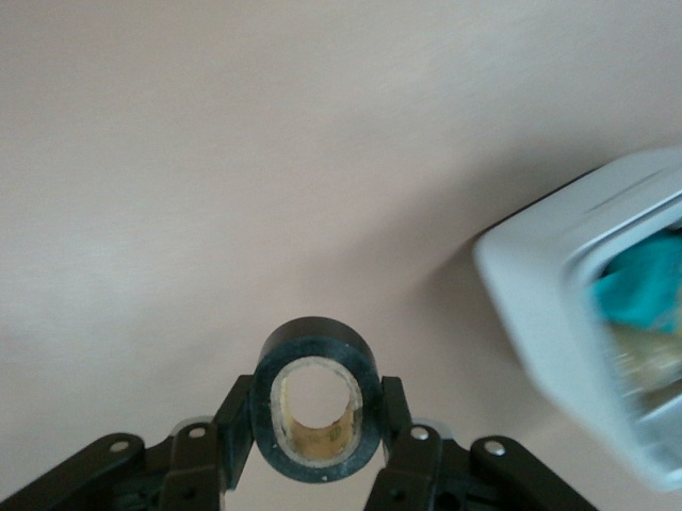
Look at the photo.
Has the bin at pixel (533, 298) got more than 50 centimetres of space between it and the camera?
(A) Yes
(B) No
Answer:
(B) No
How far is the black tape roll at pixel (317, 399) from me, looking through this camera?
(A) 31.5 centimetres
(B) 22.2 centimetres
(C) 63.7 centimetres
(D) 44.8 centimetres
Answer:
(A) 31.5 centimetres
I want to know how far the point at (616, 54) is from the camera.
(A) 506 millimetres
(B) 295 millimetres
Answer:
(B) 295 millimetres
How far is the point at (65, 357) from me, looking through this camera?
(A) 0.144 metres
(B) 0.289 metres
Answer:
(B) 0.289 metres
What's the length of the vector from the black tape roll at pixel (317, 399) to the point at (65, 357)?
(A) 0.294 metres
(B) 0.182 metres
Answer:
(B) 0.182 metres
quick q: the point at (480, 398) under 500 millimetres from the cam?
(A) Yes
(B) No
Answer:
(A) Yes
